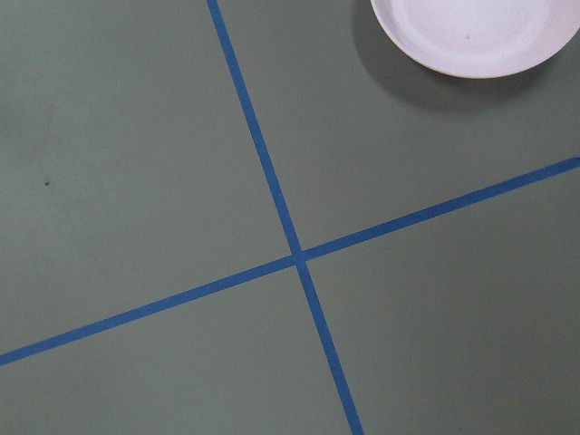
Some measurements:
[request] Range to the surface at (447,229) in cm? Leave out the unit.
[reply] 38.1
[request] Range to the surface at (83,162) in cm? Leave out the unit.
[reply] 41.9
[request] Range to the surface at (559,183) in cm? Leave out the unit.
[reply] 37.6
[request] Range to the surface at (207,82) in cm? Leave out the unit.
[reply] 41.6
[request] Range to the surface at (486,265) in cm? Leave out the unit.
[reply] 37.4
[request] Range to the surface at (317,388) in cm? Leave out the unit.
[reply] 37.6
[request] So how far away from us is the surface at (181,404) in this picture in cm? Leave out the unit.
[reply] 38.5
